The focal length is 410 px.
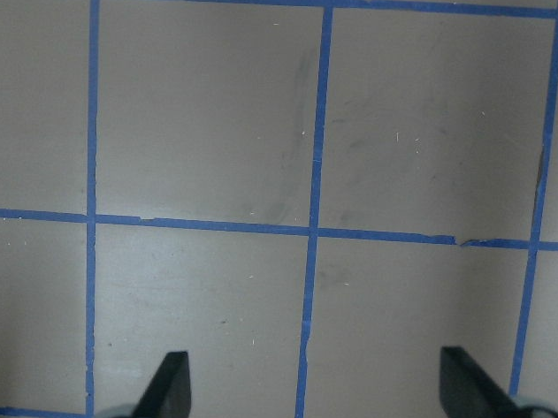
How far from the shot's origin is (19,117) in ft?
1.446

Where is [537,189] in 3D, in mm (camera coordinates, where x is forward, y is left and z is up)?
(432, -273, 21)

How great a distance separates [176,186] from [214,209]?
0.157ft

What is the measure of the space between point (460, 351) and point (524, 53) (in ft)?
1.301

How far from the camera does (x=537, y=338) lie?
451 mm

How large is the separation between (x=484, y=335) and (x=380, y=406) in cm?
14.1

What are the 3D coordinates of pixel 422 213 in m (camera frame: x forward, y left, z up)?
(0.440, -0.154, -0.005)

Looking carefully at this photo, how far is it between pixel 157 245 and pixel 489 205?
361mm

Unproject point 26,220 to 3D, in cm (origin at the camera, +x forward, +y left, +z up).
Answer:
(45.4, 27.9, -1.3)

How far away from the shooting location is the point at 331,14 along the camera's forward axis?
0.419 meters

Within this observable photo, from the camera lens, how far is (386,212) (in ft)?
1.446

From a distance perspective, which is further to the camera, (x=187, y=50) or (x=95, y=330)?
(x=95, y=330)

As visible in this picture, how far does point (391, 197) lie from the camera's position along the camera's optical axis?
0.439 metres

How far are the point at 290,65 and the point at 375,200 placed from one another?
16.7 cm

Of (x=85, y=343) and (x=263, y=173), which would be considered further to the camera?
(x=85, y=343)

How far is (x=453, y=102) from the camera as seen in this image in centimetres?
42.5

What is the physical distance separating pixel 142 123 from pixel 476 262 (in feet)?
1.276

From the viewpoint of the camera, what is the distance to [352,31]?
1.379ft

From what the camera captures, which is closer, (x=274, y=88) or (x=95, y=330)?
(x=274, y=88)

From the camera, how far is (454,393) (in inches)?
5.21

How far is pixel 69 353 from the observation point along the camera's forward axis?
47.1 centimetres
